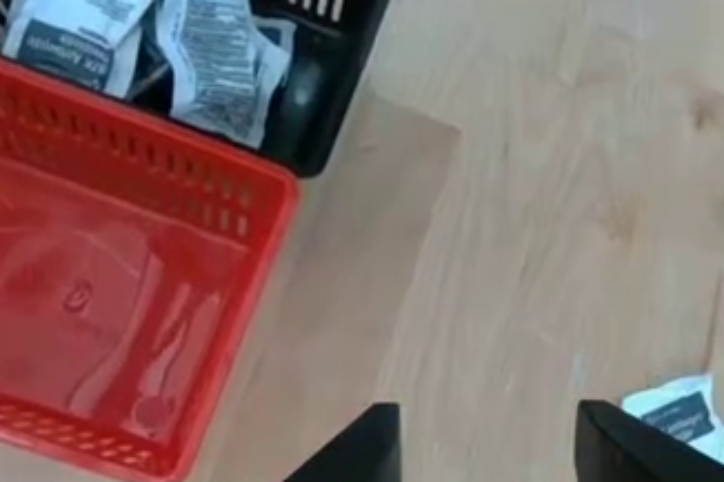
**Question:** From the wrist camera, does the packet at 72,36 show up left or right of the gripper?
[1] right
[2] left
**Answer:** 2

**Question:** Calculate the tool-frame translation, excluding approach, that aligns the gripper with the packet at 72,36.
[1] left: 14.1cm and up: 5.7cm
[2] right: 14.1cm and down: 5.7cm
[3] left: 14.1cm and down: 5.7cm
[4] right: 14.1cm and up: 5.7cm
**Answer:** 1

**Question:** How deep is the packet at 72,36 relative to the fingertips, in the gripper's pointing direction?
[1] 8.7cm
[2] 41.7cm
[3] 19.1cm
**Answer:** 3

